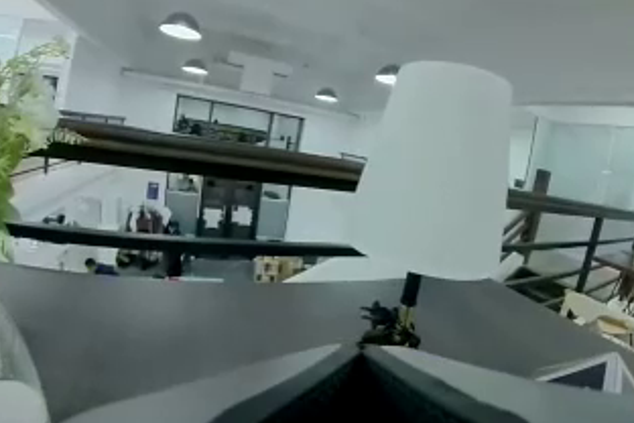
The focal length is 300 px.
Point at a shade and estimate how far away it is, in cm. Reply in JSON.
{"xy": [429, 202], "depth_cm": 23.4}
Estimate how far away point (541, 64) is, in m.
3.37
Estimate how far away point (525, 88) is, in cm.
357.9
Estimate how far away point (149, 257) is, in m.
6.50
